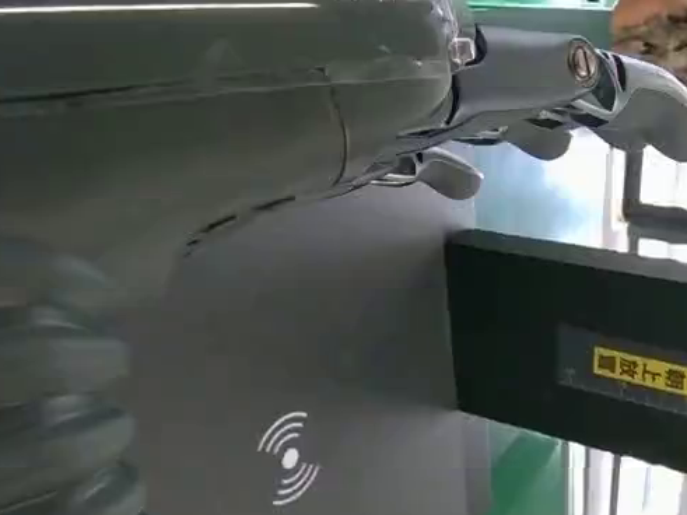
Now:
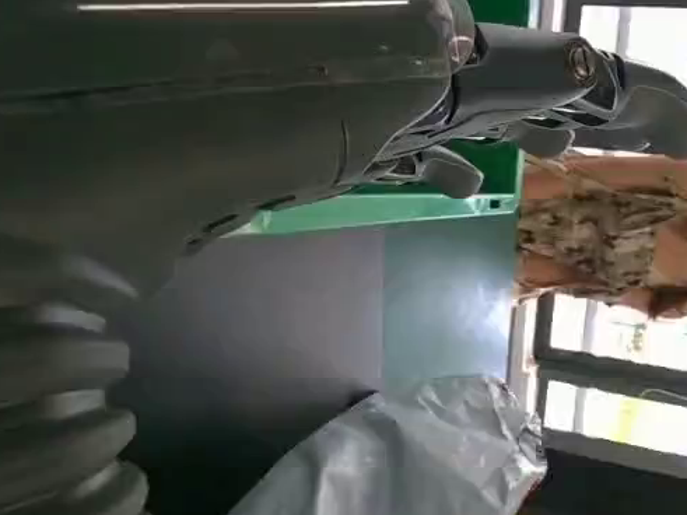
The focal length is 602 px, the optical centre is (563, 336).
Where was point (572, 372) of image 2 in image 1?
[664, 229]
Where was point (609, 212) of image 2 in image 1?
out of view
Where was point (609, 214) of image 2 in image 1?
out of view
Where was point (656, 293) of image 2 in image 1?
out of view
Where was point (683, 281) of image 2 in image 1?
out of view
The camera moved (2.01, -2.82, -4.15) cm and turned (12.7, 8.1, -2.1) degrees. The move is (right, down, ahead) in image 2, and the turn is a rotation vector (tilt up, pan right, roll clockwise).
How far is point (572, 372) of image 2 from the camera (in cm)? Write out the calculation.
Match in image 1: (664, 229)
Lens distortion: small
With the camera's turn undone = (664, 229) rotated by (-12.7, -8.1, 2.1) degrees = (578, 366)
Parallax in x = 578 − 572 = 6 px, too small to triangulate
Depth ≈ 249.6 cm
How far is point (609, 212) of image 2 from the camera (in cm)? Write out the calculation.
Match in image 1: out of view, so can't triangulate
Depth ≈ 113.1 cm
